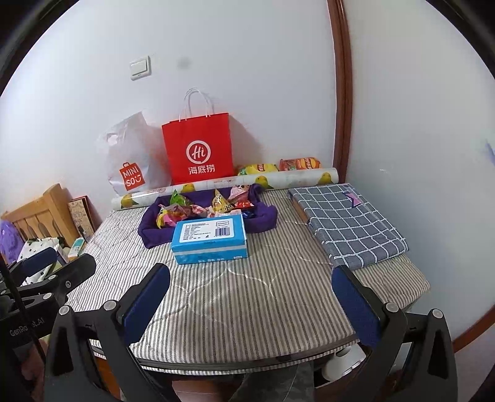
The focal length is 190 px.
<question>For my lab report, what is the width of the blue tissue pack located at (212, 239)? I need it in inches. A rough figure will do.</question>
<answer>Just about 4 in.</answer>
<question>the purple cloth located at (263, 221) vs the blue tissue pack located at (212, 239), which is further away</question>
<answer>I'd go with the purple cloth.</answer>
